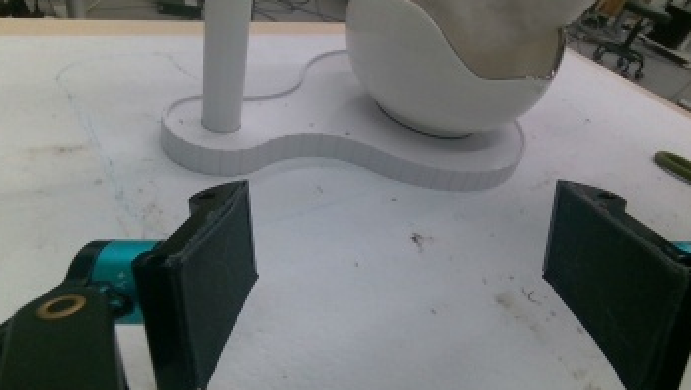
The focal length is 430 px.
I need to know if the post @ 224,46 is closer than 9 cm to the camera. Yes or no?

no

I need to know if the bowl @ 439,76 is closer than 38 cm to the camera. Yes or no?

yes

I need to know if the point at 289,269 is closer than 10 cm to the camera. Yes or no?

no

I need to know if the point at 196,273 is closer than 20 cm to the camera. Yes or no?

yes

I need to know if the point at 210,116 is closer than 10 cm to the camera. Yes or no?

no

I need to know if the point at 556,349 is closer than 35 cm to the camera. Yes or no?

yes

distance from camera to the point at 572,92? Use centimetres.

47.1 cm, roughly.

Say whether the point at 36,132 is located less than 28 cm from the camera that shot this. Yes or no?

yes

